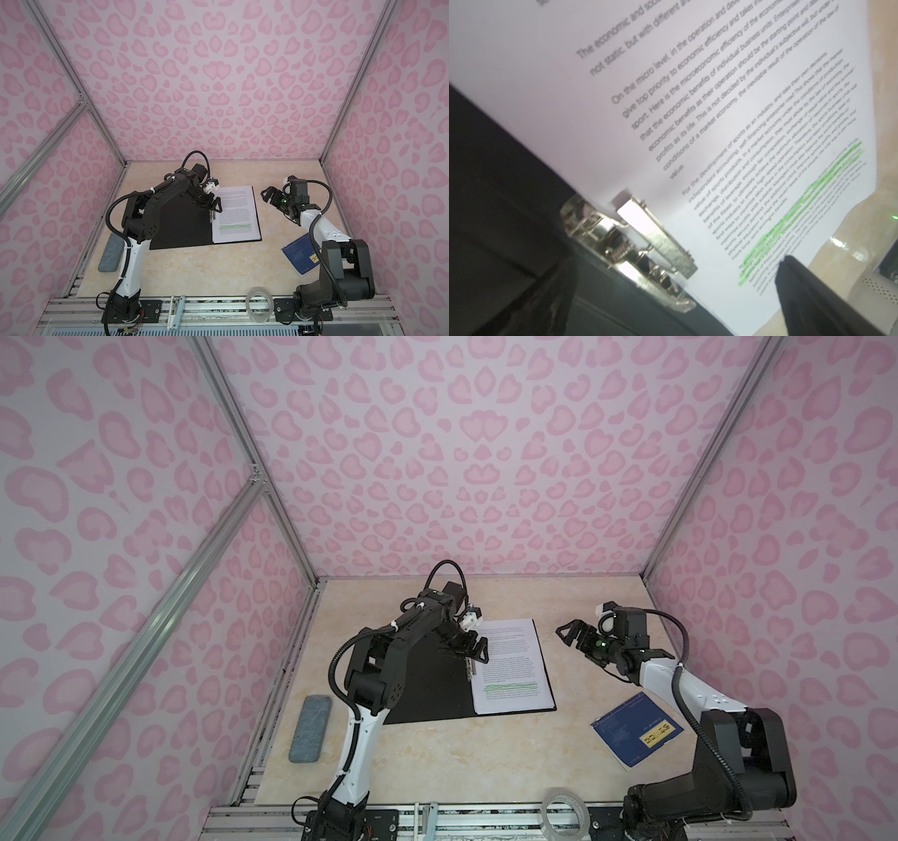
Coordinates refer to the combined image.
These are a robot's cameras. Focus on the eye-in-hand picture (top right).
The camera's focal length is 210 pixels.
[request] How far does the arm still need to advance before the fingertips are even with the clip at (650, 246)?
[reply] 2 cm along the approach axis.
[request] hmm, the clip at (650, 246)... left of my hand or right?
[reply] I'm going with left.
